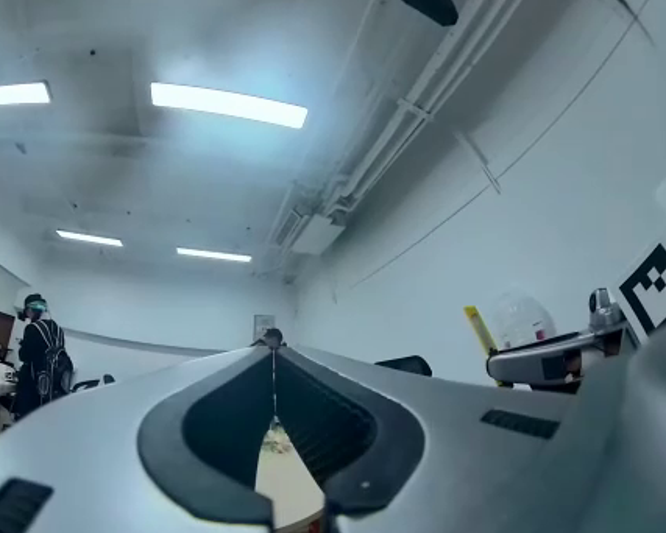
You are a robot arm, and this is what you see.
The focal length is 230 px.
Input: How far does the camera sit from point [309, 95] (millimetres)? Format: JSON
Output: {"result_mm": 2155}
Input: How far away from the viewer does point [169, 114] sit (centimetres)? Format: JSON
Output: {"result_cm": 186.7}
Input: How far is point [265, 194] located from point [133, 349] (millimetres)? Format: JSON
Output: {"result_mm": 4123}
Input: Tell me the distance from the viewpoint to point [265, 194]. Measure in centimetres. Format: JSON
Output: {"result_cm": 327.5}
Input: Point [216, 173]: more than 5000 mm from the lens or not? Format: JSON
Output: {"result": false}
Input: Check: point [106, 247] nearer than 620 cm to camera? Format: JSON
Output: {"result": true}
